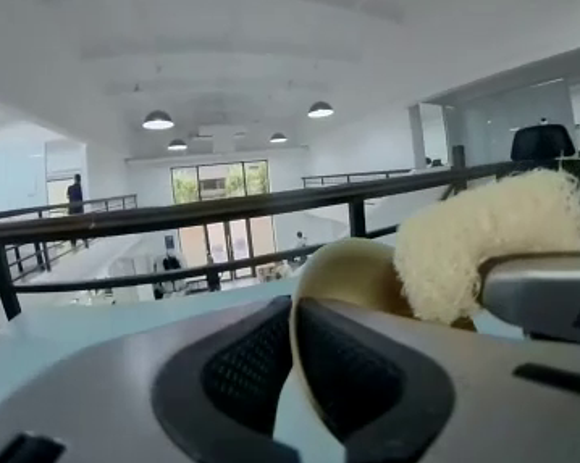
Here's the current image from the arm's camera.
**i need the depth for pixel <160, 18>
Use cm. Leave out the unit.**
262.5

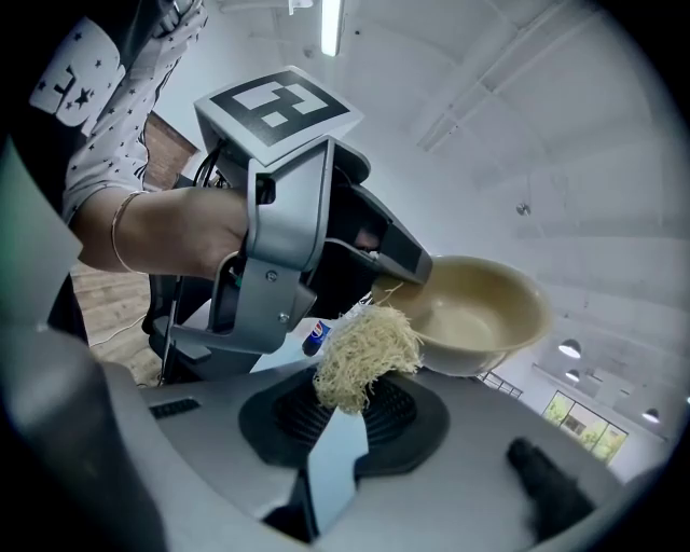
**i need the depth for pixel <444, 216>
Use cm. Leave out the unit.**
255.3

